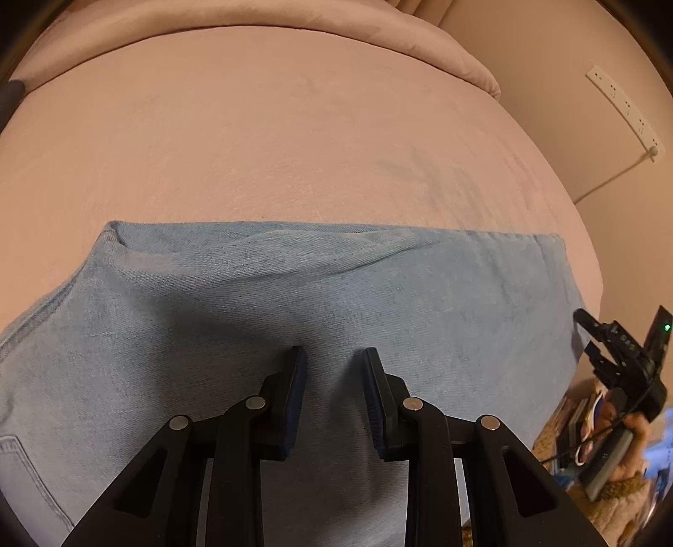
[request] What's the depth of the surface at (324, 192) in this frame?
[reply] 14.4cm.
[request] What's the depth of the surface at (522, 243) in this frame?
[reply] 19.6cm.
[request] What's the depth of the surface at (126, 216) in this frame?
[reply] 10.1cm.
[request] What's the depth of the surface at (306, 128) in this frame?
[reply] 16.2cm.
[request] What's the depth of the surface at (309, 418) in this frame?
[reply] 10.3cm.
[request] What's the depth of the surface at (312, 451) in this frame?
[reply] 9.8cm.
